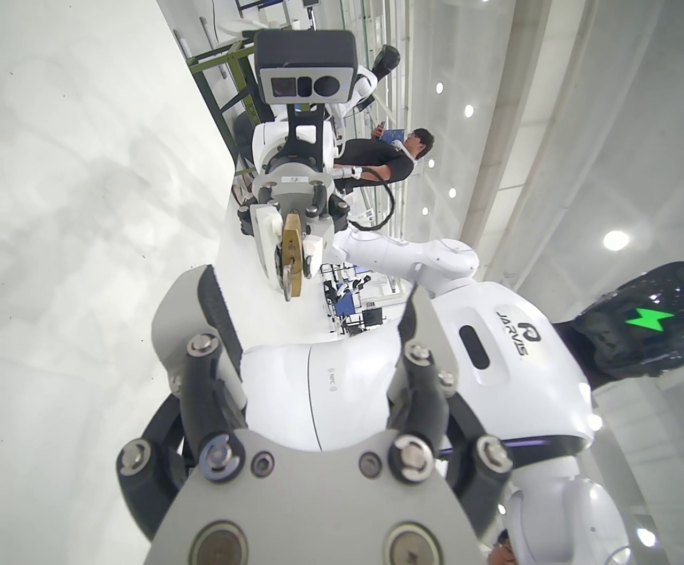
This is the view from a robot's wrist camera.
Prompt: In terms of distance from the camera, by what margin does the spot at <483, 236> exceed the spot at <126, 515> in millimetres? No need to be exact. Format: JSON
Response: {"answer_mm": 4095}

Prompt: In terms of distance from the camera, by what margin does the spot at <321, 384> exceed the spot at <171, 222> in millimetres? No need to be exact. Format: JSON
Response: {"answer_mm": 57}

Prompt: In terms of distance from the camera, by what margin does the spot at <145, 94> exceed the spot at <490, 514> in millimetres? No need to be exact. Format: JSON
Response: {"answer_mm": 286}

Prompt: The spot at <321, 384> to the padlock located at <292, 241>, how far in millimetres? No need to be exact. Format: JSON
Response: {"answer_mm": 335}

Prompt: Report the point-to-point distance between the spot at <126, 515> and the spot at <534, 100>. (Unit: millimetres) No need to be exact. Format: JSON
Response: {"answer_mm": 4265}

